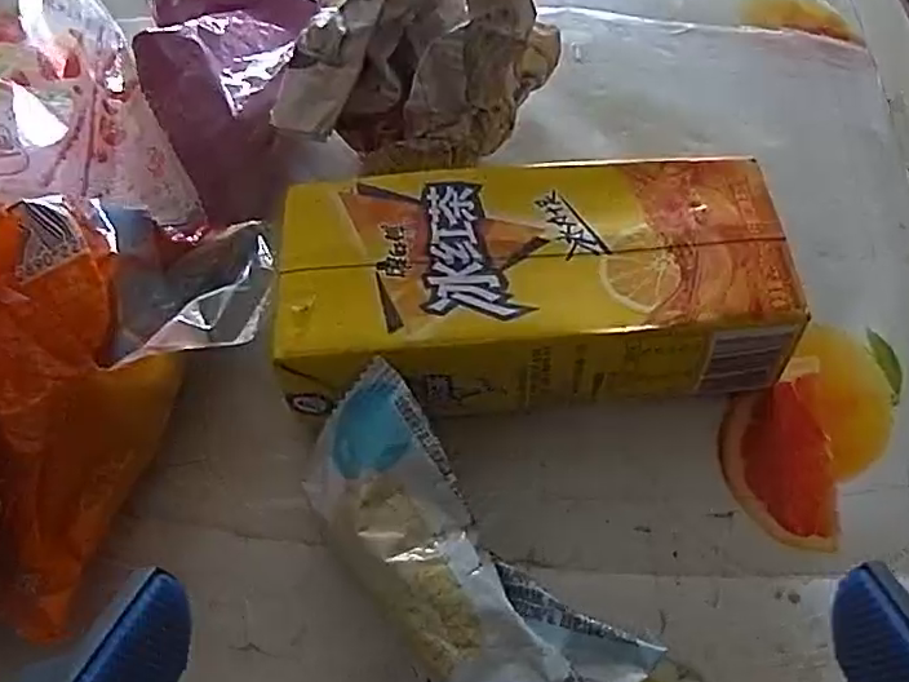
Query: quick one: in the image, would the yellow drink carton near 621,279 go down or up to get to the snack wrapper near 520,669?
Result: Down.
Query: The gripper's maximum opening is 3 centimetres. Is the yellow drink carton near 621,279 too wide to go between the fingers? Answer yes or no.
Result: Yes.
